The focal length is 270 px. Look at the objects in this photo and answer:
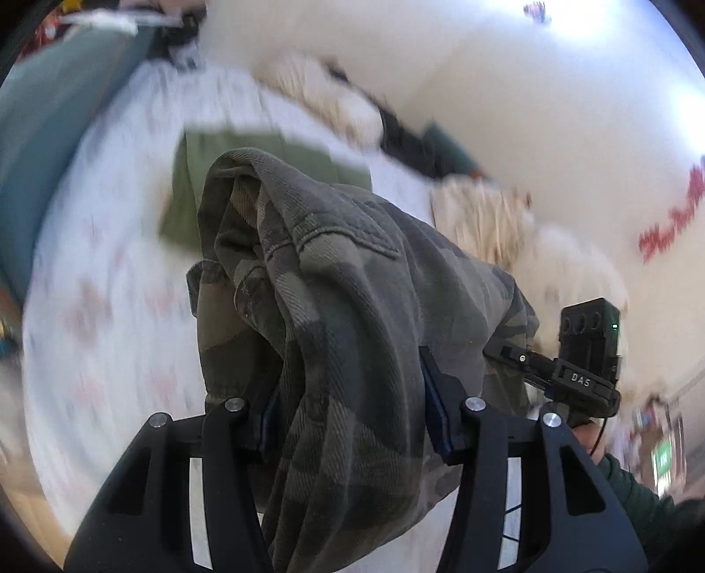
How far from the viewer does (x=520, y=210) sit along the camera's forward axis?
68.9 centimetres

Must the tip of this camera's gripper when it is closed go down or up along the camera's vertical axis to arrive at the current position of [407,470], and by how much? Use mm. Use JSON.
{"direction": "down", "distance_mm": 27}

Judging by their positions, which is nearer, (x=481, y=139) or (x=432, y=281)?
(x=432, y=281)

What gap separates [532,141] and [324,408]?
57.53 inches

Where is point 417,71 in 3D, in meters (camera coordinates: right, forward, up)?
(0.384, 1.246, 1.284)

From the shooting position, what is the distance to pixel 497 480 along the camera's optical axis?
0.044m

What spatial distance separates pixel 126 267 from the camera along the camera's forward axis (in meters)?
0.223

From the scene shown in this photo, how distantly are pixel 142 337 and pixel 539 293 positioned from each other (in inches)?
34.07

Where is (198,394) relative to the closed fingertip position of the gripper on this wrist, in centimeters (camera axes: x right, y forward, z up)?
(-15.6, 9.4, -7.7)

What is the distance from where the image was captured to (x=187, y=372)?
0.753ft

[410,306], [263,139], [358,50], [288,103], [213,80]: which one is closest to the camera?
[410,306]

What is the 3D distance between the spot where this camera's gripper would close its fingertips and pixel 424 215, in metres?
0.805

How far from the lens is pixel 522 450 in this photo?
6.0cm

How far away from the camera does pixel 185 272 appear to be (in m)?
0.278

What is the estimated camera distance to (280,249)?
88 millimetres

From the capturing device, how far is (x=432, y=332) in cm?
11.5

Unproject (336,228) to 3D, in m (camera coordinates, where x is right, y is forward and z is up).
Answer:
(-0.006, 0.089, 0.018)

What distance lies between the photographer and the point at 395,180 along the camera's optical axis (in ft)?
2.974

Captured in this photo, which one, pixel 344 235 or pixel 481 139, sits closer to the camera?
pixel 344 235

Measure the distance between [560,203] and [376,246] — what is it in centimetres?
131.7

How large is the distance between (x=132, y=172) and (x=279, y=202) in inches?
14.74

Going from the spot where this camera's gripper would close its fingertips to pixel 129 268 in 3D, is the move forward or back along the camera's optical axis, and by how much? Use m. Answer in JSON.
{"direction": "forward", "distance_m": 0.095}

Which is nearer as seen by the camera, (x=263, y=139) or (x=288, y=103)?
(x=263, y=139)

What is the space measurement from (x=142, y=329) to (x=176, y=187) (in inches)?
7.28

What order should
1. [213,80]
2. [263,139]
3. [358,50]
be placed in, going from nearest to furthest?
[263,139]
[213,80]
[358,50]

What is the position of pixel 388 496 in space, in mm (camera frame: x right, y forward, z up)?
(12, 70, -71)

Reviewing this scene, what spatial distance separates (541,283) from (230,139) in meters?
0.806
